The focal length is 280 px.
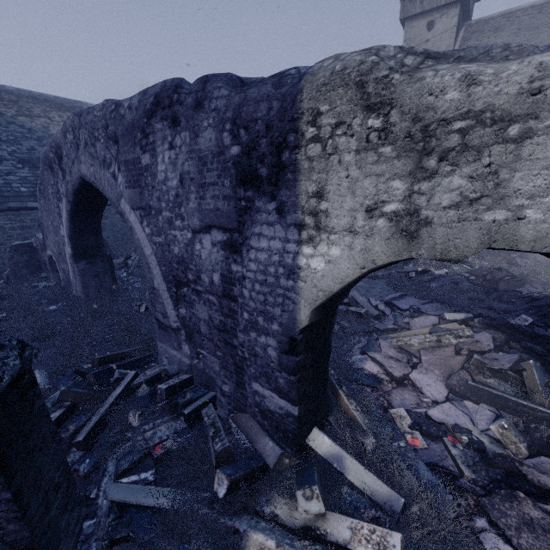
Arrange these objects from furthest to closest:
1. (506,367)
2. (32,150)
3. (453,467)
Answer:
1. (32,150)
2. (506,367)
3. (453,467)

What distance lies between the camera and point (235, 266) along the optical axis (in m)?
3.19

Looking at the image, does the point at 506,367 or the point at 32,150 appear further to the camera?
the point at 32,150

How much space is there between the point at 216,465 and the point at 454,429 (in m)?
3.29

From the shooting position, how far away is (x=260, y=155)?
8.33ft

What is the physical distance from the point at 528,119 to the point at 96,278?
9425 millimetres

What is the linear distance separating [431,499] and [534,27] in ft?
78.2

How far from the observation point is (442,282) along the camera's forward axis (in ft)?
29.8

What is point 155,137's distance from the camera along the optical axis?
361 cm

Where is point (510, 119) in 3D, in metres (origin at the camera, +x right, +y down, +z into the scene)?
(1.22, -0.81, 1.43)

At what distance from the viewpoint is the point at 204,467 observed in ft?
11.3

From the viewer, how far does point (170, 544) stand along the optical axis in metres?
2.61

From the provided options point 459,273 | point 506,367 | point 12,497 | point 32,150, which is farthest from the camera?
point 32,150

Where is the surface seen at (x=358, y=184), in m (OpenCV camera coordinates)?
(0.62, -0.67, 2.03)

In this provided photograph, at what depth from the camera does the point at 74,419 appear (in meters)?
3.92

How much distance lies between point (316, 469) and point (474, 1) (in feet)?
94.7

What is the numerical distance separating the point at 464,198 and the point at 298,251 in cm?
130

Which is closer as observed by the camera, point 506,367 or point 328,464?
point 328,464

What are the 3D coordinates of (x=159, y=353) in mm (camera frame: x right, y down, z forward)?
(-2172, 1478, 5168)

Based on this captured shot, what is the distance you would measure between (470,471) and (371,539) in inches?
71.6

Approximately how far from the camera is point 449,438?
3.75m

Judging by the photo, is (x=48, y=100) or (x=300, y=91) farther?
(x=48, y=100)

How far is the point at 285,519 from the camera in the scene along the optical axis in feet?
8.72
